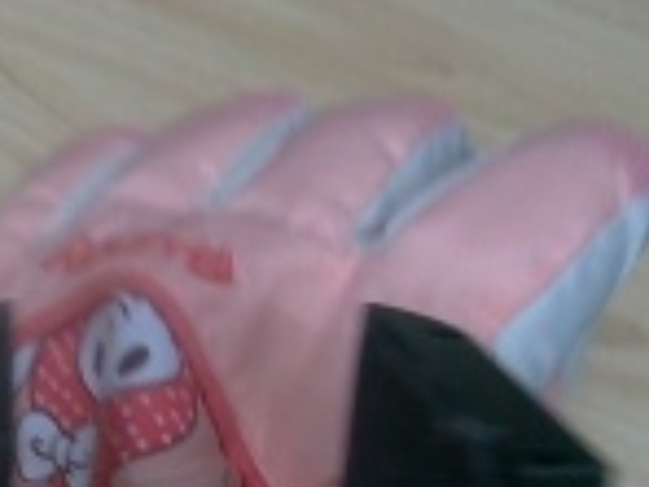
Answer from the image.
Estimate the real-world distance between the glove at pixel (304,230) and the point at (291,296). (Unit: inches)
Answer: 0.7 inches.
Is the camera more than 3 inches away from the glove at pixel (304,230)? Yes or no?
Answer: Yes.
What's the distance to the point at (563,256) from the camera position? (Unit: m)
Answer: 0.134 metres.
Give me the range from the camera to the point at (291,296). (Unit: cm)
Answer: 11.9 centimetres.
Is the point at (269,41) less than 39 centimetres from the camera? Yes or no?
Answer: Yes.
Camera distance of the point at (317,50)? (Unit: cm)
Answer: 28.7 centimetres.
